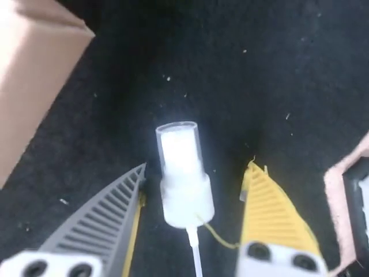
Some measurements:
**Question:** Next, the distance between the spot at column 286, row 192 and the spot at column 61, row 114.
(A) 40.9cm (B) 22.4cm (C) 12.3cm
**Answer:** C

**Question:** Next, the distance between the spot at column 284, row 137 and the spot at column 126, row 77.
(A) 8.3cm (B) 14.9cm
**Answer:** A

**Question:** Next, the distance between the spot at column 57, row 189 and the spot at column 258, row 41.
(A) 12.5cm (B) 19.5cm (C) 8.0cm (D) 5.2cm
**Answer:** A

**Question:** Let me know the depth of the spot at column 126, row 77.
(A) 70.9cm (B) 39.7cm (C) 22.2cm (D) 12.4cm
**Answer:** D

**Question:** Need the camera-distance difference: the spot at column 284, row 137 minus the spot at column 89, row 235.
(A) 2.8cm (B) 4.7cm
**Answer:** B

